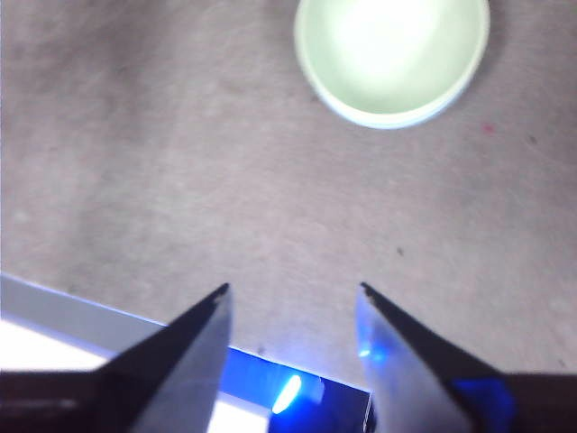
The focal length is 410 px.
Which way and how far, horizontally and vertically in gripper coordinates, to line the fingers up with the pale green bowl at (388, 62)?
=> Right: 87 mm; up: 67 mm
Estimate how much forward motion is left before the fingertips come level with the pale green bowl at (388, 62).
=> 290 mm
